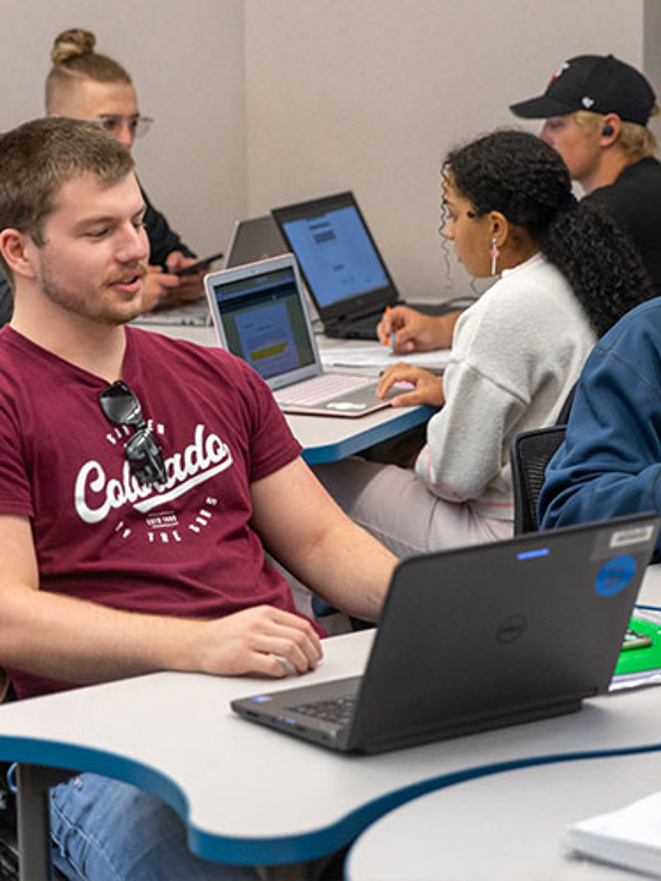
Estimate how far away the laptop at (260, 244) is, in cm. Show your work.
Edges: (225, 265), (288, 248)
Real size ≈ 19.2 cm
Size in pixels = √((288 − 225)² + (265 − 248)²) = 65 px
Focal length ≈ 1480 px
Depth = focal length × real size / size in pixels = 1480 × 19.2 / 65 = 437.2 cm
